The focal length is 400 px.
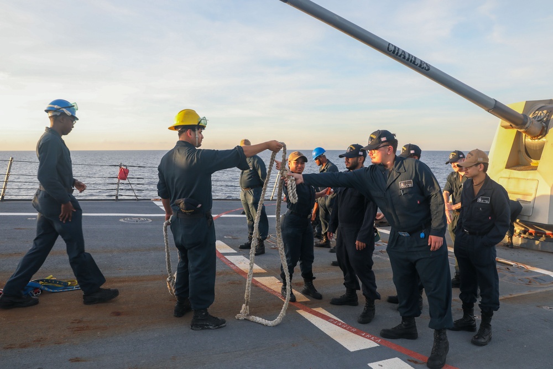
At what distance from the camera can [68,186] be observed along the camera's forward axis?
15.0 ft

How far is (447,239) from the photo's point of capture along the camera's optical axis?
9.83 m

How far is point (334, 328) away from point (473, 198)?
212 centimetres

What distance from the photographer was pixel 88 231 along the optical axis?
8.25 m

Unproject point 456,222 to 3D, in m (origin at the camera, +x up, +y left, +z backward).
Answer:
(-0.58, -2.78, -6.18)

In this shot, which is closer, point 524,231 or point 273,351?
point 273,351

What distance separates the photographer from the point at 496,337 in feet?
13.7

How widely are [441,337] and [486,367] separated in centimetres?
42

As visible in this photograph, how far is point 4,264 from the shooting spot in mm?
5789

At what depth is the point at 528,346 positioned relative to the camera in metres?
3.97

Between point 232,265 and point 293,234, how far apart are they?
1.78 metres

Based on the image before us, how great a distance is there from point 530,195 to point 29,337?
9135 millimetres

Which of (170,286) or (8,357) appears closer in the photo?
(8,357)

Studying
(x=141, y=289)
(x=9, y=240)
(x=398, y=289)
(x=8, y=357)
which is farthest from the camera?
(x=9, y=240)

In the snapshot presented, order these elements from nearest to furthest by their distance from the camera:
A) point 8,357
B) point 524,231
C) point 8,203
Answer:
1. point 8,357
2. point 524,231
3. point 8,203

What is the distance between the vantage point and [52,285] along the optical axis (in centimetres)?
492

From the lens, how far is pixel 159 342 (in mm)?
3727

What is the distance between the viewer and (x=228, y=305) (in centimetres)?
478

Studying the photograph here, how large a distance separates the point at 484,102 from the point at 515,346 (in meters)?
5.00

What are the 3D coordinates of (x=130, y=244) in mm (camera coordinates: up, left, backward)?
(-1111, 2695, -7375)

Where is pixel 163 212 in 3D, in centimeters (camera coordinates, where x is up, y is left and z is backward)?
(-79, 322, -1141)

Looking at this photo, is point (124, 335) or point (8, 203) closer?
point (124, 335)

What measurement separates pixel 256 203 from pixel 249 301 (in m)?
3.13
